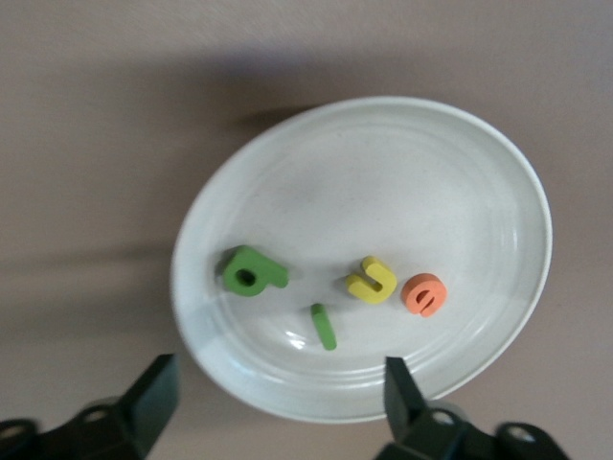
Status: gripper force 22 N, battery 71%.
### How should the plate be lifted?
Grip it firmly by the rim and keep it level so the pieces don't slide off.

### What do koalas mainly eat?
Eucalyptus leaves

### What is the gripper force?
The gripper force is 22 N.

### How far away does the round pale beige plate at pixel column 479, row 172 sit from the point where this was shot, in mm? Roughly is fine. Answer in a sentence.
The distance between the lens and the round pale beige plate at pixel column 479, row 172 is 187 mm.

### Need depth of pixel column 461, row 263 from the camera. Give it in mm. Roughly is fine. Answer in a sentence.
The distance between the lens and pixel column 461, row 263 is 215 mm.

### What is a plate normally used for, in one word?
Serving

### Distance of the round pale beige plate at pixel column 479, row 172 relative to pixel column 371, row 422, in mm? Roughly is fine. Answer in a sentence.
A string stretched from pixel column 371, row 422 to the round pale beige plate at pixel column 479, row 172 would measure 201 mm.

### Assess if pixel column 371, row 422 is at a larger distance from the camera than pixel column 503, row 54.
yep

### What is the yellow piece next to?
The yellow piece is next to the orange piece.

